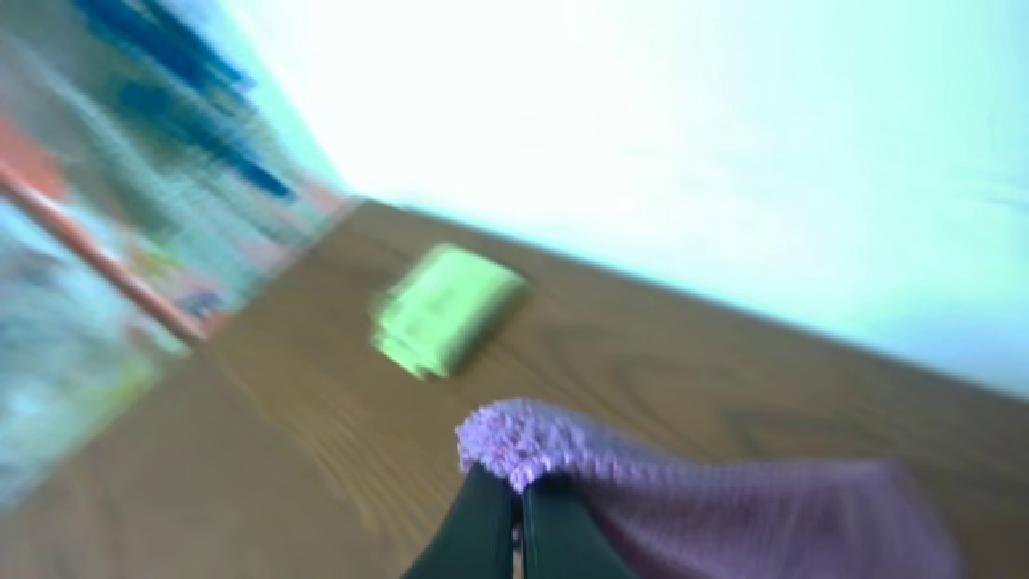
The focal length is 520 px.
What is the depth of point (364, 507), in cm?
48.3
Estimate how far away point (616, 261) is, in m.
0.607
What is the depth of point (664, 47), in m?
0.376
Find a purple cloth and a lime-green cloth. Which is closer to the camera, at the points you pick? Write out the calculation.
Purple cloth: pixel (798, 520), depth ~ 33.5 cm
Lime-green cloth: pixel (452, 296), depth ~ 58.0 cm
Depths: 33.5 < 58.0
Closer: purple cloth
